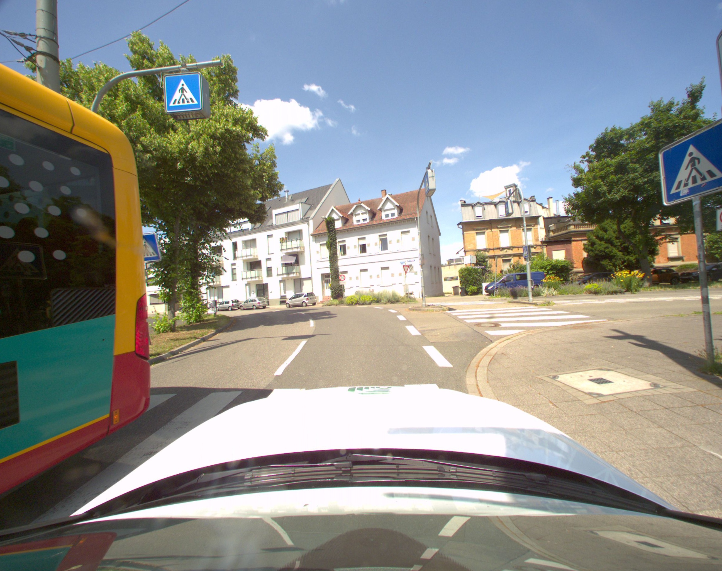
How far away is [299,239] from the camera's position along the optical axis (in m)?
35.3

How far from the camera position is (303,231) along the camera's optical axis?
112 ft

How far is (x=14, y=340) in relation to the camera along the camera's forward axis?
177cm

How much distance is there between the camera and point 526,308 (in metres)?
11.5

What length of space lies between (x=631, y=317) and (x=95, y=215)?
11893 mm

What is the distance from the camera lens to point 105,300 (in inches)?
90.2

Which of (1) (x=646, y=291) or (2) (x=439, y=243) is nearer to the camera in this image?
(1) (x=646, y=291)

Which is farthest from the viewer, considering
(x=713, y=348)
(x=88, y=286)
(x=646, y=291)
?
(x=646, y=291)

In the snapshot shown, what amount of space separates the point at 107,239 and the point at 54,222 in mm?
894

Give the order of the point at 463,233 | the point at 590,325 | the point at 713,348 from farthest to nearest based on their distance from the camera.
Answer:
1. the point at 463,233
2. the point at 590,325
3. the point at 713,348

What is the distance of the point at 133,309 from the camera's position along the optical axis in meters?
2.50

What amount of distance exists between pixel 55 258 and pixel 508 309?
42.5ft

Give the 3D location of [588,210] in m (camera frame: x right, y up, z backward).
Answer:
(16.88, 5.48, -20.51)

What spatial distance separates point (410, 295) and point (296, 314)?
420 inches

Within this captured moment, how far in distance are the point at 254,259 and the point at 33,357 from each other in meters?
38.3

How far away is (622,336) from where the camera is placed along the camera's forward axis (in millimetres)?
5587

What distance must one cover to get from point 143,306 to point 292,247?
105 ft

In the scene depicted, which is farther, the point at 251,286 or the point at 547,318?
the point at 251,286

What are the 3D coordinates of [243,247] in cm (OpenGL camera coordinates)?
(-1758, 520, -3885)

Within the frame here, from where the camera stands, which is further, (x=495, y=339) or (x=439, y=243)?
(x=439, y=243)

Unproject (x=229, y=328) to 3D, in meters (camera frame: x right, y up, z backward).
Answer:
(-5.96, -1.93, -11.77)

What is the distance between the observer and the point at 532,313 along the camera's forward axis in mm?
10087

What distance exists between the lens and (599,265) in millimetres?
27864
